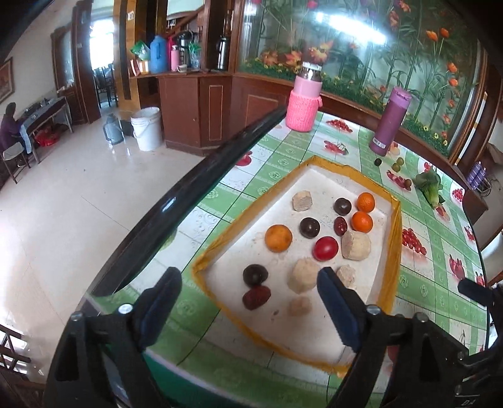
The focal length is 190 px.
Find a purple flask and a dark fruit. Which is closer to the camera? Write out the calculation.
Purple flask: at (397, 112), depth ≈ 35.1 cm
Dark fruit: at (255, 274), depth ≈ 18.8 cm
Compare the depths: 18.8 < 35.1
Answer: dark fruit
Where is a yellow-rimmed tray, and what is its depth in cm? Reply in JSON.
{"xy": [308, 339], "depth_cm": 16.0}
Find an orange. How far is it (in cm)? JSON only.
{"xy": [362, 222], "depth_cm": 24.4}
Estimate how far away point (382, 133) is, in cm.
42.1
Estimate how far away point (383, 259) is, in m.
0.228
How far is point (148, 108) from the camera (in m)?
1.530
